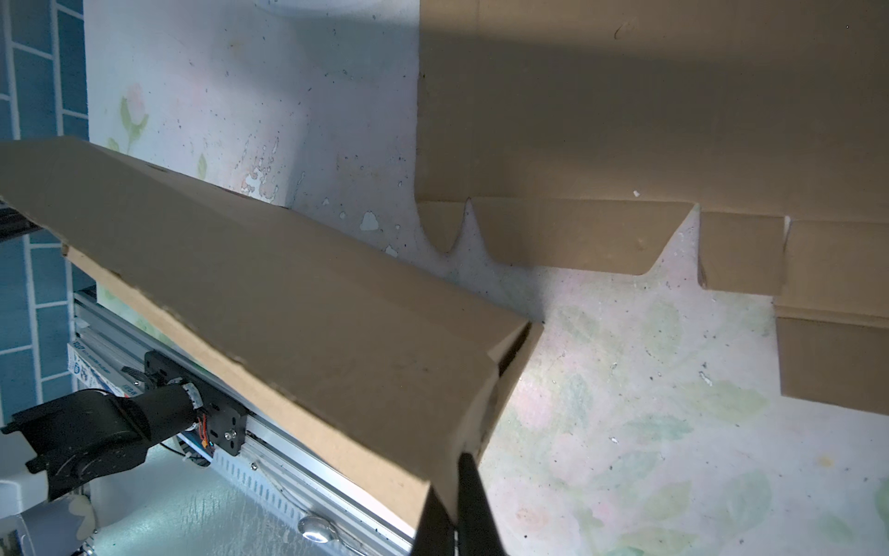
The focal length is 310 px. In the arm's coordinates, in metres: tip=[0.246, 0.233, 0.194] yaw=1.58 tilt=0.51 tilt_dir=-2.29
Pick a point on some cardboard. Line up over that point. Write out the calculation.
Cardboard: at (603, 114)
Going straight down, the gripper lands at: (483, 410)
Offset right in the image ≈ 0.044 m
Offset up in the image ≈ 0.148 m
Image right, in the arm's axes = (cos(yaw), sin(yaw)) = (cos(1.58), sin(1.58)) = (-0.009, 1.000)
Image up, in the arm's axes = (-sin(yaw), cos(yaw)) = (-1.000, -0.009)
Move = offset right * image right + offset up * image up = 0.044 * (-0.009, 1.000) + 0.148 * (-1.000, -0.009) = (-0.148, 0.043) m
Goal = tip + move = (0.246, 0.233) + (-0.148, 0.043) = (0.098, 0.276) m
Distance to move = sqrt((-0.148)^2 + 0.043^2) = 0.154 m
Lined up before moving (within 0.02 m)? 0.154 >= 0.02, so no
